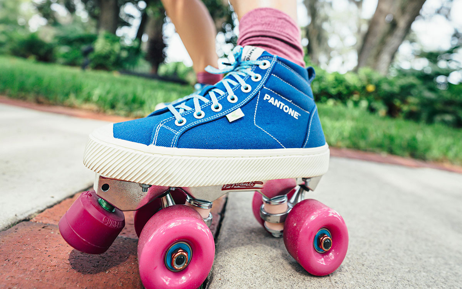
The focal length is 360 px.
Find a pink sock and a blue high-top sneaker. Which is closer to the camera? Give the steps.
Pink sock: pixel (272, 34), depth ≈ 42.3 cm
Blue high-top sneaker: pixel (222, 131), depth ≈ 37.5 cm
Comparison: 37.5 < 42.3
Answer: blue high-top sneaker
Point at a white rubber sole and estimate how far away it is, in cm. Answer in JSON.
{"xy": [198, 163], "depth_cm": 35.3}
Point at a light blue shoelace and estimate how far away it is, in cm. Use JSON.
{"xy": [226, 82], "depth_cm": 40.6}
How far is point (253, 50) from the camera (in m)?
0.416
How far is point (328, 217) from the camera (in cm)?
37.6
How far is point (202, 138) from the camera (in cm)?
36.3
